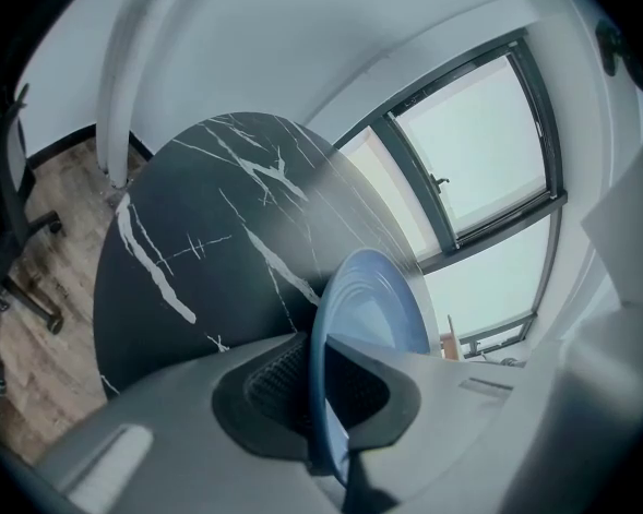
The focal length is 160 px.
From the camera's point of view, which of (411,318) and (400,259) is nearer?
(411,318)

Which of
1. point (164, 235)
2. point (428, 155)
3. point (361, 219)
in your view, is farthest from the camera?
point (428, 155)

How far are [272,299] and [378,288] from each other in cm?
13.4

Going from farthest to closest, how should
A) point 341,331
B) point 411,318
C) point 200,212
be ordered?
point 411,318
point 341,331
point 200,212

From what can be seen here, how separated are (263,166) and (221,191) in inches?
2.77

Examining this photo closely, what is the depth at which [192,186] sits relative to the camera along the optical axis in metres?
0.090

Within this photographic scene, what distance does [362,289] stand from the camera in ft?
0.542

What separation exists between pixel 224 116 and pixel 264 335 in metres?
0.235

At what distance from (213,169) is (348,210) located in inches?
8.63

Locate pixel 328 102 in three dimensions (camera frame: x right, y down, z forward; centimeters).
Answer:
(2.4, -42.2, 35.1)

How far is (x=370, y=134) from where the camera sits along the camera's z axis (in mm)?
637

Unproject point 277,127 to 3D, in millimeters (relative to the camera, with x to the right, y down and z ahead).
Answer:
(-70, -216, 226)

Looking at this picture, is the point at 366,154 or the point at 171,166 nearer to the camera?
the point at 171,166

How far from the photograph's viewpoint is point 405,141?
23.66 inches

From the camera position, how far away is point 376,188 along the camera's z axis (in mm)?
826

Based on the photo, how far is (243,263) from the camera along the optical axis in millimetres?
101

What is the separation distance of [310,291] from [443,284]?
1.358m

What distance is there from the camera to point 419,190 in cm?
73.4

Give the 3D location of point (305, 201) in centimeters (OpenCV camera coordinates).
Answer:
(-1.9, -6.6, 18.8)

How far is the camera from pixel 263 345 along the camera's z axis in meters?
0.088

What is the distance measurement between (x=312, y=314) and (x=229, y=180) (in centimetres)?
12.9

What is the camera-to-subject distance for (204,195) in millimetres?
95

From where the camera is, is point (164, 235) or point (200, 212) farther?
point (200, 212)
